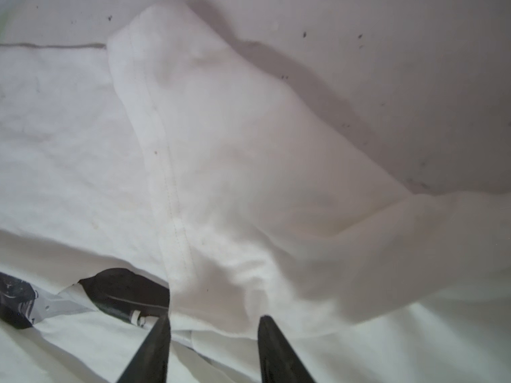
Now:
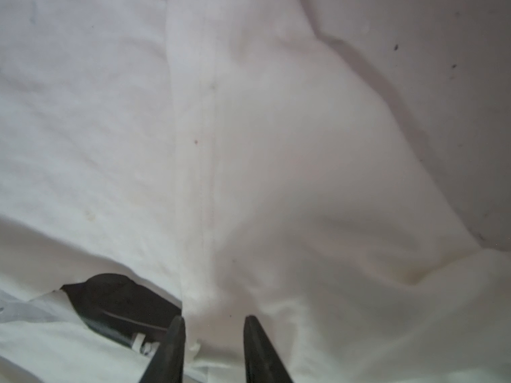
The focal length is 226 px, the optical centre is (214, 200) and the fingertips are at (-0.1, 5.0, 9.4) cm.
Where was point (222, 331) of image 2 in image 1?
[202, 302]
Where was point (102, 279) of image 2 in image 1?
[108, 272]
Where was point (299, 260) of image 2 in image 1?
[253, 233]
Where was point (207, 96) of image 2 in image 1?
[154, 115]
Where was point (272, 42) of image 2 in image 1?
[190, 63]
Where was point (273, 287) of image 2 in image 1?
[237, 260]
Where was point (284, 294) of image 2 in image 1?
[248, 265]
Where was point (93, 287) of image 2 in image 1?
[101, 279]
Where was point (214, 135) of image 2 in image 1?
[167, 144]
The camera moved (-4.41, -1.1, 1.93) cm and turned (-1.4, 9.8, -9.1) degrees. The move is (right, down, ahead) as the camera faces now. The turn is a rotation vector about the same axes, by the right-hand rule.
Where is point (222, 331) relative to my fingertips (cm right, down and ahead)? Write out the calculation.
In image 1: (202, 302)
Lens distortion: small
Without the rotation = (202, 302) rotated by (1.4, -9.8, 9.1) degrees = (147, 292)
Disparity in x = 147 - 222 = -75 px
Pixels from centre = 147 - 214 = -67 px
Depth = (focal length × move right - pixels from centre × move ahead) / disparity = (226 × (-4.41) - (-67) × 1.93) / (-75) = (-996.66 - (-129.31)) / (-75) = -867.35 / (-75) = 11.6 cm
Right of the camera ≈ 0.4 cm
Down from the camera ≈ 6.3 cm
Offset = (right, down, depth) - fingertips = (0.4, 6.3, 11.6) - (-0.1, 5.0, 9.4) = (0.5, 1.3, 2.2) cm
Would the fingertips close on that exact spot? no
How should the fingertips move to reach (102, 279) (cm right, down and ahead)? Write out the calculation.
In image 1: (108, 272)
Lens distortion: small
Without the rotation = (108, 272) rotated by (1.4, -9.8, 9.1) degrees = (46, 251)
Disparity in x = 46 - 102 = -56 px
Pixels from centre = 46 - 214 = -168 px
Depth = (focal length × move right - pixels from centre × move ahead) / disparity = (226 × (-4.41) - (-168) × 1.93) / (-56) = (-996.66 - (-324.24)) / (-56) = -672.42 / (-56) = 12.0 cm
Right of the camera ≈ -5.9 cm
Down from the camera ≈ 3.9 cm
Offset = (right, down, depth) - fingertips = (-5.9, 3.9, 12.0) - (-0.1, 5.0, 9.4) = (-5.8, -1.1, 2.6) cm
Would the fingertips close on that exact spot? no
